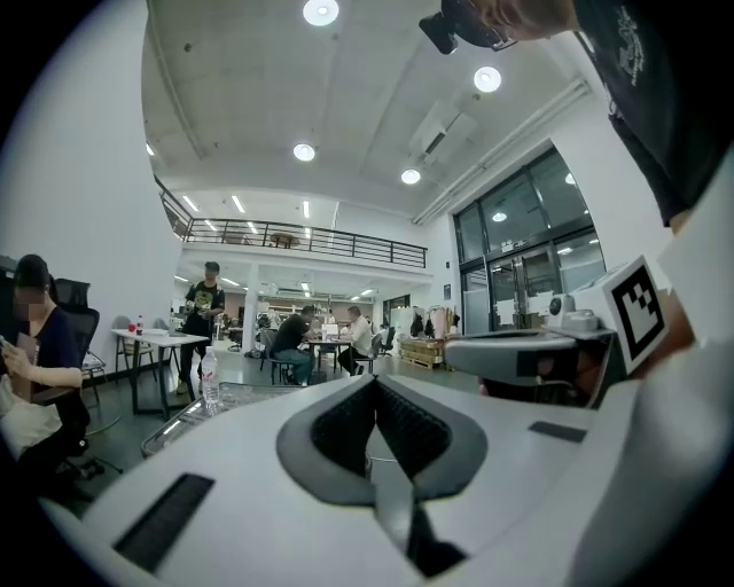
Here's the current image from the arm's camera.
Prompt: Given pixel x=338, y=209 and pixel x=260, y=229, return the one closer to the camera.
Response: The nearer one is pixel x=260, y=229.

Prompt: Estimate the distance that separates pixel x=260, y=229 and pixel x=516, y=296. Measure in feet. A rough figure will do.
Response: I'd say 22 ft.

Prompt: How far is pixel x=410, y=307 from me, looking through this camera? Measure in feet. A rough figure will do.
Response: About 19 ft from the camera.

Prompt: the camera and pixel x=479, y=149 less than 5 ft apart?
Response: No

